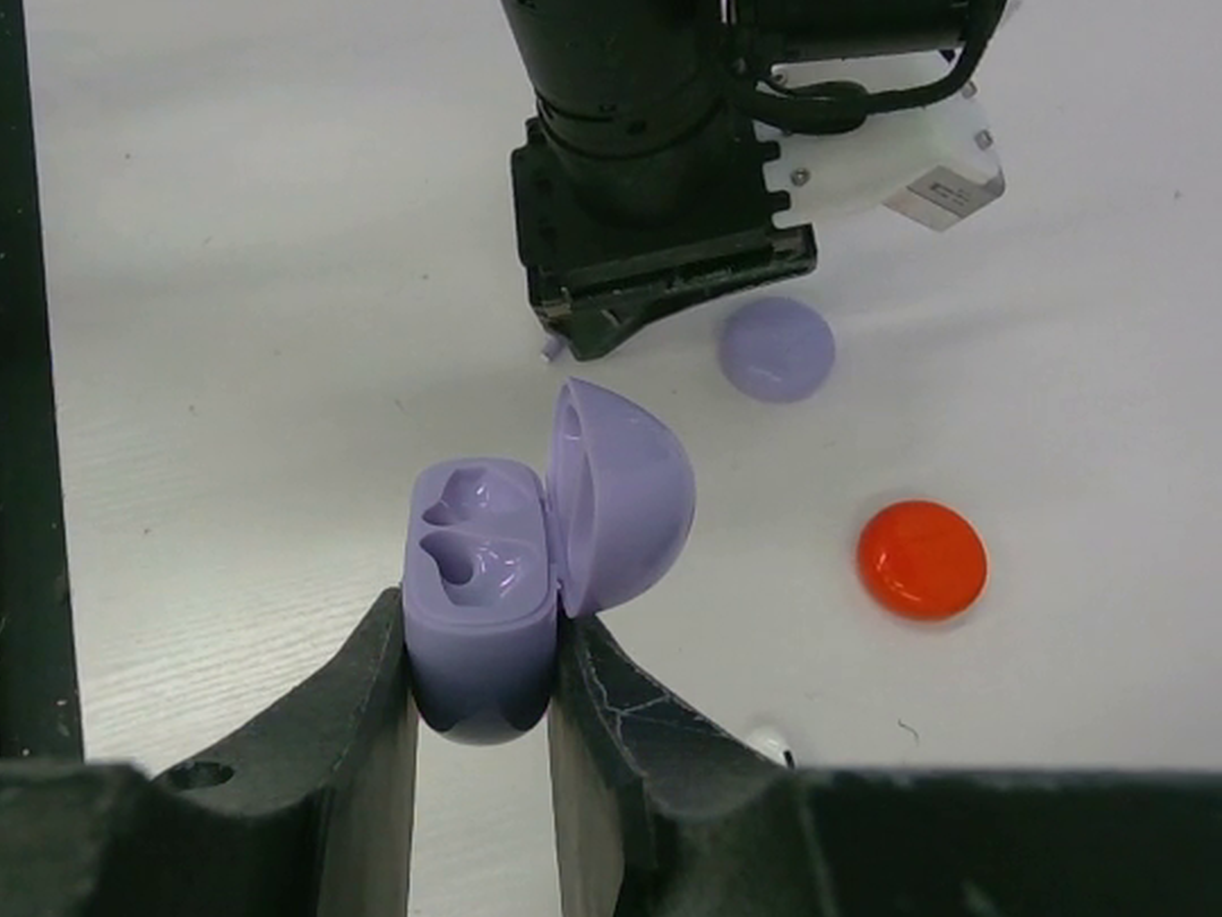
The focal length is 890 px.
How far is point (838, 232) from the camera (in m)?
0.427
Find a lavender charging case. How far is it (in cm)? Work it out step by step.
Location: (505, 553)
Opposite edges: (414, 673), (642, 409)
Apparent span = √((642 − 414)² + (673 − 409)²) = 349 px
Physical span ≈ 4.7 cm
Depth = focal length × physical span ÷ apparent span = 890 × 4.7 ÷ 349 = 12.0 cm
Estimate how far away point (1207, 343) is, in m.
0.403
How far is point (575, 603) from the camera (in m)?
0.116
